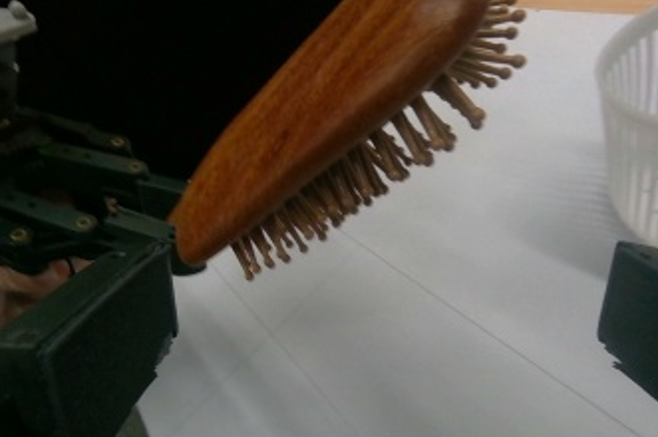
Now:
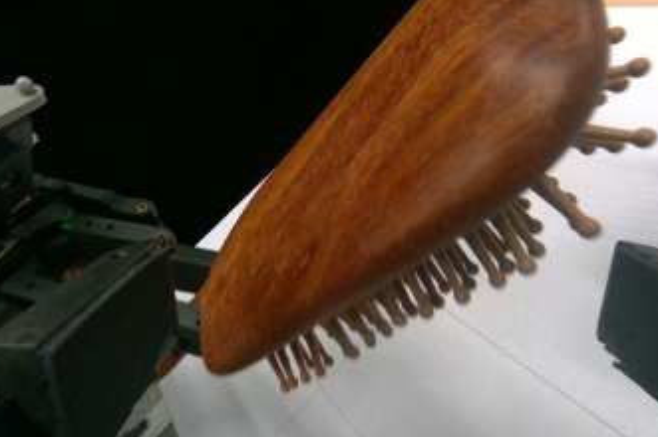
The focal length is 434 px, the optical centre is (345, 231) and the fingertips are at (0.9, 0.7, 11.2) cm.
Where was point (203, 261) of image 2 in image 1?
[176, 189]
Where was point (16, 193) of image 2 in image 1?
[0, 113]
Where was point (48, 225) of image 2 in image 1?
[26, 147]
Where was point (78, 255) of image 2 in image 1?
[55, 182]
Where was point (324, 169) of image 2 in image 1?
[297, 81]
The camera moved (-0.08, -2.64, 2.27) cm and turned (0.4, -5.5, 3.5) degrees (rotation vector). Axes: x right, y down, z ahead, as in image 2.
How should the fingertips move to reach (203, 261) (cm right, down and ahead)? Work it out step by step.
Match in image 1: (176, 189)
Lens distortion: small
With the camera's turn undone = (176, 189) rotated by (-0.4, 5.5, -3.5) degrees = (220, 202)
Parallax in y = 202 − 261 = -59 px
Pixels from centre = 202 − 231 = -29 px
Depth = (focal length × move down − pixels from centre × move ahead) ÷ parallax = (434 × (-2.64) − (-29) × 2.27) ÷ (-59) = (-1145.76 − (-65.83)) ÷ (-59) = -1079.93 ÷ (-59) = 18.3 cm
Right of the camera = (x − centre x) × depth ÷ focal length = (203 − 345) × 18.3 ÷ 434 = -6.0 cm
Down from the camera = (y − centre y) × depth ÷ focal length = (261 − 231) × 18.3 ÷ 434 = 1.3 cm
From the fingertips = (right, down, depth) − fingertips = (-6.0, 1.3, 18.3) − (0.9, 0.7, 11.2) = (-6.9, 0.6, 7.1) cm
Between the fingers? no
